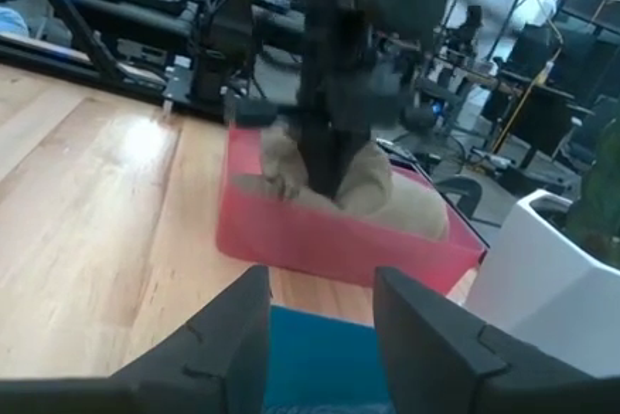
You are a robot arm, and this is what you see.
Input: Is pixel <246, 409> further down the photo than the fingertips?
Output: yes
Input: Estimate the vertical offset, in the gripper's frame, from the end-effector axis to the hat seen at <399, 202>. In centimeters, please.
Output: 9.8 centimeters down
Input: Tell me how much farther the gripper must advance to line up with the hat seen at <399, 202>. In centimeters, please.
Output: 32.6 centimeters
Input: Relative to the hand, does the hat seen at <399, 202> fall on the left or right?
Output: right
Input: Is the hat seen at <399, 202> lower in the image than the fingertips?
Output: no
